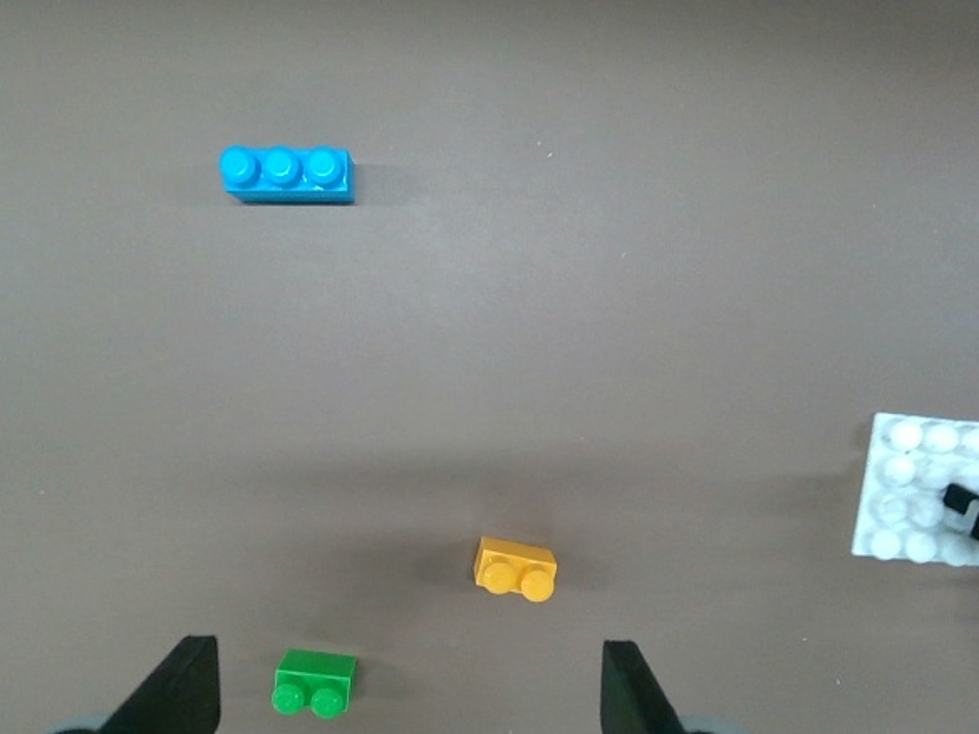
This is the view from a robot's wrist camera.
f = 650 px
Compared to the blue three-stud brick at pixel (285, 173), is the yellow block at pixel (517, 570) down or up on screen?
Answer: down
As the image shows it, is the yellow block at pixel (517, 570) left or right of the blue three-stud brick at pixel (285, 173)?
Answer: right
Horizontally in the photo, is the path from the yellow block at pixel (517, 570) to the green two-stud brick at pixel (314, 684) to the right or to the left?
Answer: left
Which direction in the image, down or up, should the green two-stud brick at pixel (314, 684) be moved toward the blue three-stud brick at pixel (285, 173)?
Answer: up
